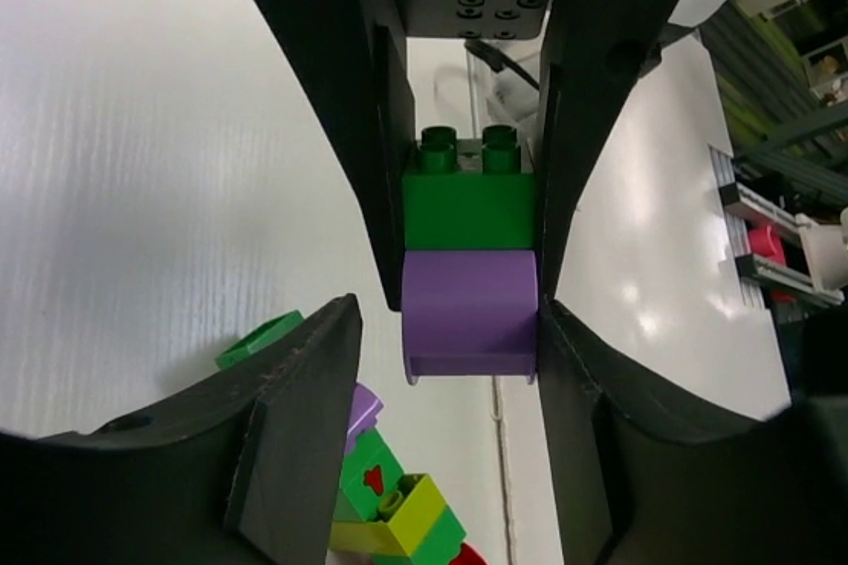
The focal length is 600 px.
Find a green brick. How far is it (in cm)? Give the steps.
Location: (468, 188)
Opposite edges: (403, 189), (533, 186)
Size in the image = sqrt((533 - 403)^2 + (189 - 186)^2) = 130 px
Real size ≈ 3.0 cm
Depth = focal length * real size / size in the image = 600 * 3.0 / 130 = 13.8 cm
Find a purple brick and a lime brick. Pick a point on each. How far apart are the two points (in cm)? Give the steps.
Purple brick: pixel (468, 300), depth ≈ 13.9 cm
Lime brick: pixel (410, 512), depth ≈ 26.7 cm
Offset across the image ≈ 11.1 cm
Depth offset = 26.7 - 13.9 = 12.8 cm
Distance = sqrt(offset across the image^2 + depth offset^2) = sqrt(11.1^2 + 12.8^2) = 16.9 cm
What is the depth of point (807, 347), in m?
0.93
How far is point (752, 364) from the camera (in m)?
0.77
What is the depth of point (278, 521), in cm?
8.9
